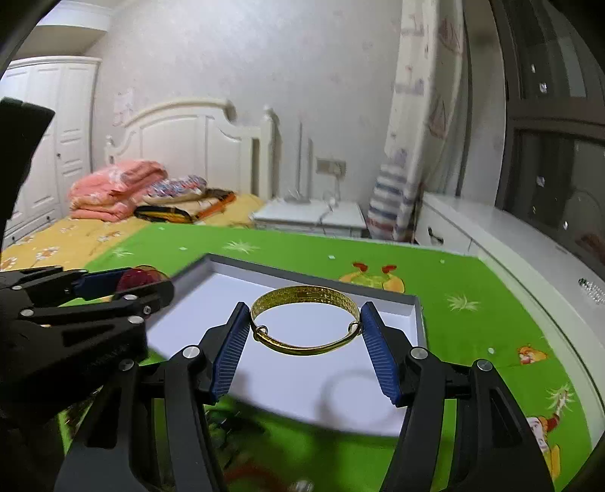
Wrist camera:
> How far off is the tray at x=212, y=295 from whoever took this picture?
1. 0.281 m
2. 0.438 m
1
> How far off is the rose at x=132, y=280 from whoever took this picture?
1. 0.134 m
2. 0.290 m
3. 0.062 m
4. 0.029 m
1
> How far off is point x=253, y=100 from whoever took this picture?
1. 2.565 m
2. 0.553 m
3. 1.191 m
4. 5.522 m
3
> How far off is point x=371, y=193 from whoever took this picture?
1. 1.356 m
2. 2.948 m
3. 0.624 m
1
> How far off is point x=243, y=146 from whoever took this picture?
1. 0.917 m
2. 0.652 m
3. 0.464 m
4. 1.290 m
4
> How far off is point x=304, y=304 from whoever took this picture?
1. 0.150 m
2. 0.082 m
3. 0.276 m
3
